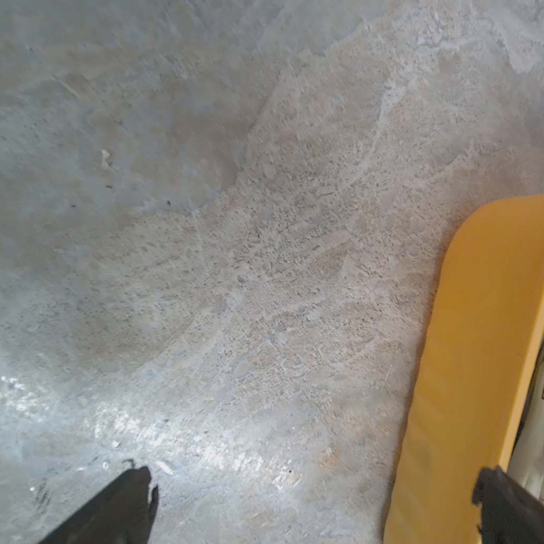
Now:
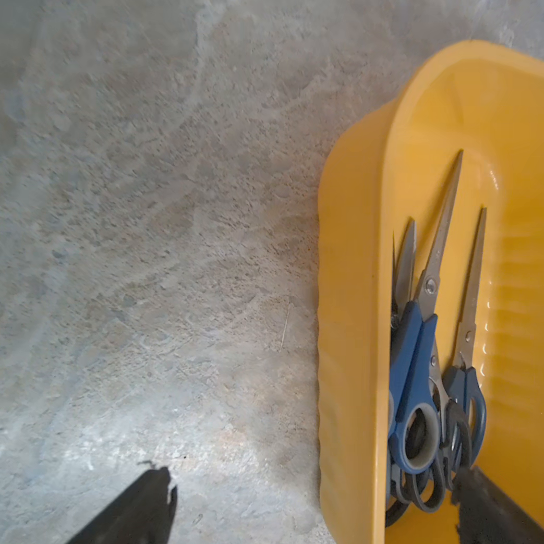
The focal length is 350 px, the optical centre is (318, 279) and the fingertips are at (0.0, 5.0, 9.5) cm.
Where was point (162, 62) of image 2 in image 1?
[350, 131]
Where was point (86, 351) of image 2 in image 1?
[241, 364]
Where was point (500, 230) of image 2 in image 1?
out of view
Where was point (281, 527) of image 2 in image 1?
out of view
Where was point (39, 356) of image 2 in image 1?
[208, 363]
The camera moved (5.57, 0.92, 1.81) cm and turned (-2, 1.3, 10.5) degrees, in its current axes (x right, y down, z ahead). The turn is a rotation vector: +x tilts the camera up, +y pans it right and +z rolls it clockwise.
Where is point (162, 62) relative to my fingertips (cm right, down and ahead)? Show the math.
Match in image 1: (350, 131)
Lens distortion: small
Corrected for the turn = (350, 131) rotated by (2, -1.3, -10.5) degrees = (313, 114)
Disparity in x = 313 − 162 = 151 px
Pixels from centre = 313 − 318 = -5 px
Depth = (focal length × move right − pixels from centre × move ahead) / disparity = (350 × 5.57 − (-5) × 1.81) / 151 = (1949.5 − (-9.05)) / 151 = 1958.55 / 151 = 13.0 cm
Right of the camera ≈ -5.8 cm
Down from the camera ≈ -7.5 cm
Offset = (right, down, depth) − fingertips = (-5.8, -7.5, 13.0) − (0.0, 5.0, 9.5) = (-5.8, -12.5, 3.5) cm
Between the fingers? no
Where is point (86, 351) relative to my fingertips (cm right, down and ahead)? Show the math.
Match in image 1: (241, 364)
Lens distortion: small
Corrected for the turn = (241, 364) rotated by (2, -1.3, -10.5) degrees = (249, 365)
Disparity in x = 249 − 86 = 163 px
Pixels from centre = 249 − 318 = -69 px
Depth = (focal length × move right − pixels from centre × move ahead) / disparity = (350 × 5.57 − (-69) × 1.81) / 163 = (1949.5 − (-124.89)) / 163 = 2074.39 / 163 = 12.7 cm
Right of the camera ≈ -8.4 cm
Down from the camera ≈ 2.4 cm
Offset = (right, down, depth) − fingertips = (-8.4, 2.4, 12.7) − (0.0, 5.0, 9.5) = (-8.4, -2.6, 3.2) cm
Between the fingers? no
